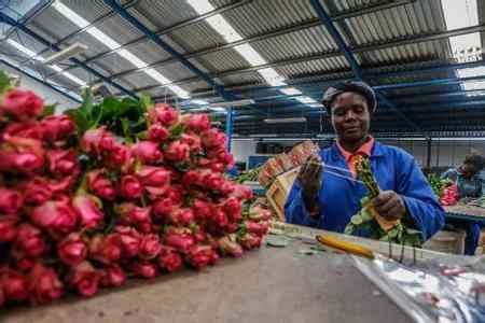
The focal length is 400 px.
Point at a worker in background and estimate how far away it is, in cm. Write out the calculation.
Position in the image: (347, 193)
Endpoints: (322, 102), (424, 240)
Apparent size = sqrt((424 - 322)^2 + (240 - 102)^2) = 172 px
True size ≈ 69.7 cm
Depth = focal length * true size / apparent size = 400 * 69.7 / 172 = 162.1 cm
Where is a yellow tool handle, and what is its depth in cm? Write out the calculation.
Position in the image: (346, 246)
Endpoints: (317, 237), (373, 255)
Apparent size = sqrt((373 - 317)^2 + (255 - 237)^2) = 59 px
True size ≈ 16.2 cm
Depth = focal length * true size / apparent size = 400 * 16.2 / 59 = 109.8 cm
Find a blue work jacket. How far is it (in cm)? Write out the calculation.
Position in the image: (351, 192)
Endpoints: (288, 197), (430, 188)
Apparent size = sqrt((430 - 288)^2 + (197 - 188)^2) = 142 px
True size ≈ 57.7 cm
Depth = focal length * true size / apparent size = 400 * 57.7 / 142 = 162.5 cm
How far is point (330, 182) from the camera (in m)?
1.641
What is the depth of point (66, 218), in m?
0.697
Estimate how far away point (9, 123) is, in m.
0.700
